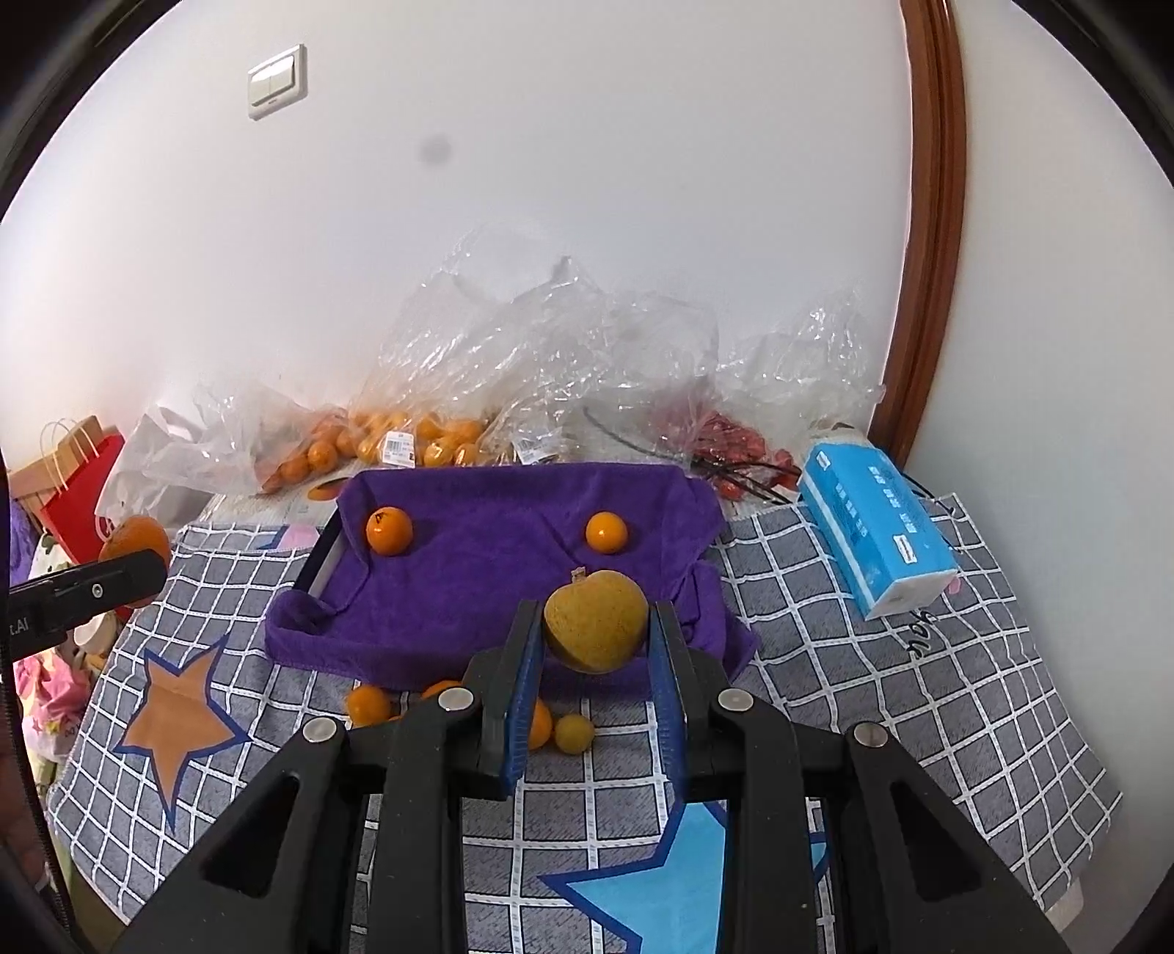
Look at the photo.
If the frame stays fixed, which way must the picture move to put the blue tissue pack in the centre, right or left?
Left.
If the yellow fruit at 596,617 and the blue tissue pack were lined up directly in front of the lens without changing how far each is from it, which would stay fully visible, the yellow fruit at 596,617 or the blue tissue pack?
The yellow fruit.
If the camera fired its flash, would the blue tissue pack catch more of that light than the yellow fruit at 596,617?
No.
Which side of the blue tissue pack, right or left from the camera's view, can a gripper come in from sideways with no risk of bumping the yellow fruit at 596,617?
Right.
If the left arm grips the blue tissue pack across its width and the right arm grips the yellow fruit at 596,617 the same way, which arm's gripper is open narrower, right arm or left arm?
Right arm.
